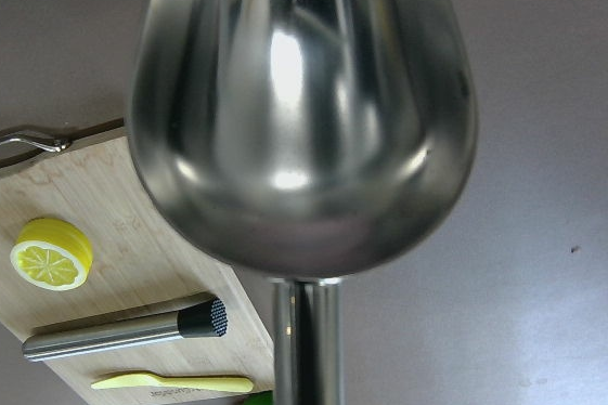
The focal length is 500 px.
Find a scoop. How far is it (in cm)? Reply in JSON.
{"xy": [300, 119], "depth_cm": 10.5}
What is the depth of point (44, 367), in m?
0.559
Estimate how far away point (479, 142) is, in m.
0.338
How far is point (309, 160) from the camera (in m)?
0.107
